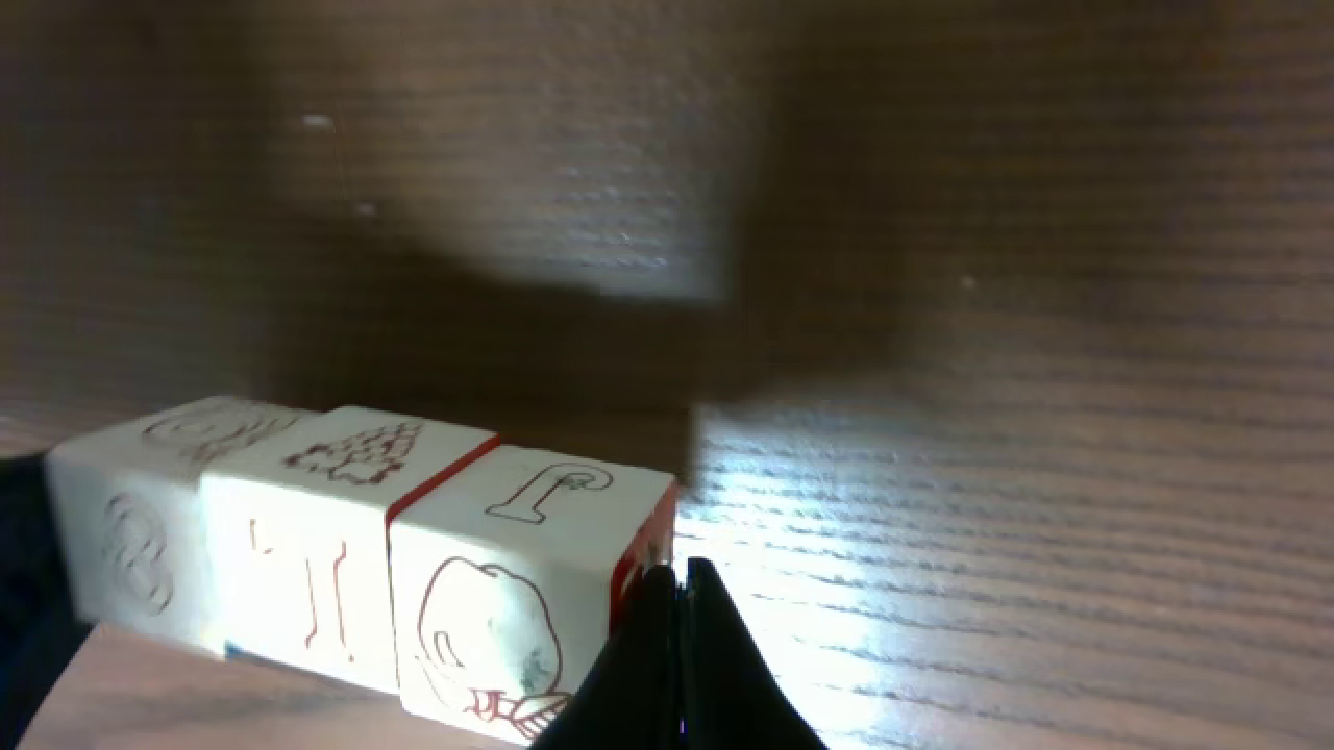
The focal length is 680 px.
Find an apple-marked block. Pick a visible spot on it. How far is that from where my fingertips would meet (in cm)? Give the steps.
Where the fingertips would meet: pixel (659, 620), depth ≈ 9.5 cm
Apple-marked block: pixel (307, 492), depth ≈ 8.9 cm
Forward = object depth − fingertip depth = 8.9 − 9.5 = -0.6 cm
Right of the fingertips ≈ -4.7 cm
Down from the fingertips ≈ -1.9 cm
Straight-line distance = √(forward² + right² + down²) = √((-0.6)² + (-4.7)² + (-1.9)²) = 5.1 cm
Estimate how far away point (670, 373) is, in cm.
12.2
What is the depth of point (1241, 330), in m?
0.10
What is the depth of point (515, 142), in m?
0.12
